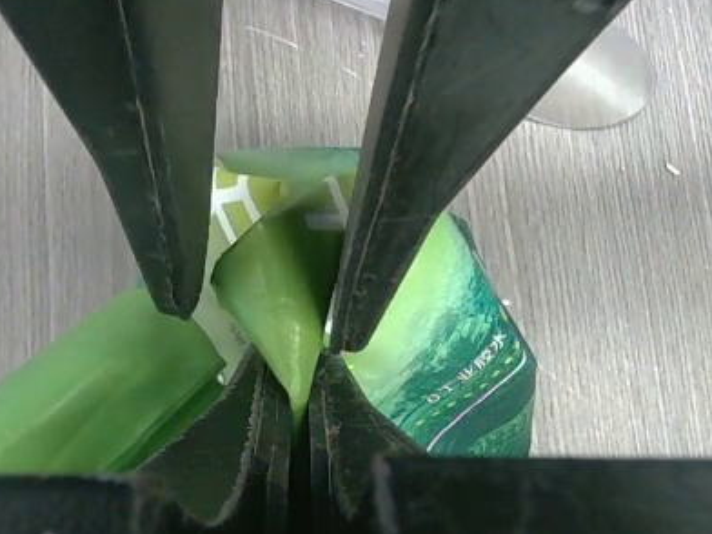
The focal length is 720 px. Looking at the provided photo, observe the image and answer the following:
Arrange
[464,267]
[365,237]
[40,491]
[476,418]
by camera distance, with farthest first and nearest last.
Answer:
[476,418] > [464,267] > [365,237] > [40,491]

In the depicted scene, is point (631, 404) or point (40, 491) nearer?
point (40, 491)

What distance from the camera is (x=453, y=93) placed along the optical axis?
0.244 ft

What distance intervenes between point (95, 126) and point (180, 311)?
0.043m

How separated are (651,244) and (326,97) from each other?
0.524ft

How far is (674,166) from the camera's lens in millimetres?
321

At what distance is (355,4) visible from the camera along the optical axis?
0.338 m

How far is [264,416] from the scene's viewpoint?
9.9 centimetres

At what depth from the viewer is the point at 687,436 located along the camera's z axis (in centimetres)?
30.5

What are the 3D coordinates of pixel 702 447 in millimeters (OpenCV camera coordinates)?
(144, 75, 304)

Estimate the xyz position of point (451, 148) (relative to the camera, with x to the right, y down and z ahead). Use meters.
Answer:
(0.011, -0.013, 0.081)

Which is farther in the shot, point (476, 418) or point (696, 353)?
point (696, 353)

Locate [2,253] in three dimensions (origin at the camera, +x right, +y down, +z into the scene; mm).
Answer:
(-172, -7, 336)

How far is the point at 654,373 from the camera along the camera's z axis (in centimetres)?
30.9

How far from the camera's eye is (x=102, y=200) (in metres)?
0.336

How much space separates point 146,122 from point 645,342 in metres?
0.278

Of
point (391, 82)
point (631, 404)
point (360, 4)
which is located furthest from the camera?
point (360, 4)

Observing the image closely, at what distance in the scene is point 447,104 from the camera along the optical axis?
76mm

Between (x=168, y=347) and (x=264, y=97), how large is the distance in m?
0.221

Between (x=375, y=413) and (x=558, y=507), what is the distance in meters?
0.068

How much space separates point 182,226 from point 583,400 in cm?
24.9

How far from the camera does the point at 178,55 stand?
84 mm
